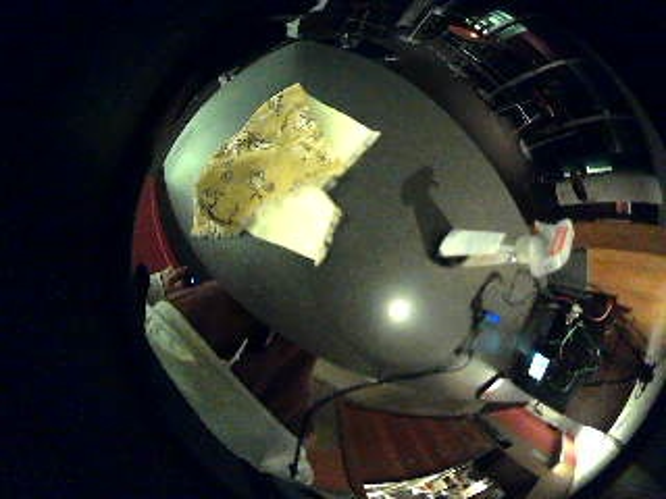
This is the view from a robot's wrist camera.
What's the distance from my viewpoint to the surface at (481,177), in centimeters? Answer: Approximately 38.5 centimeters
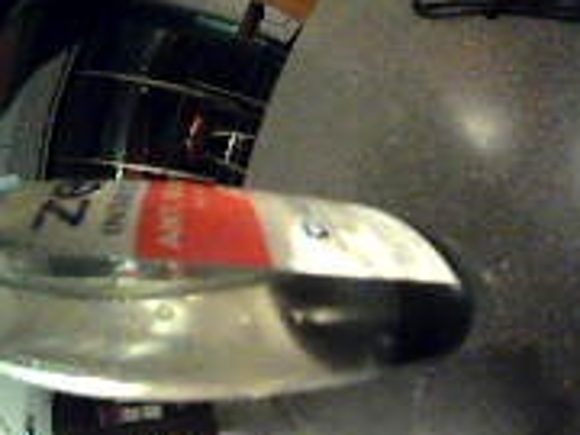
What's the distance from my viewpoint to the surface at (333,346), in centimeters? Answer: Approximately 7.6 centimeters
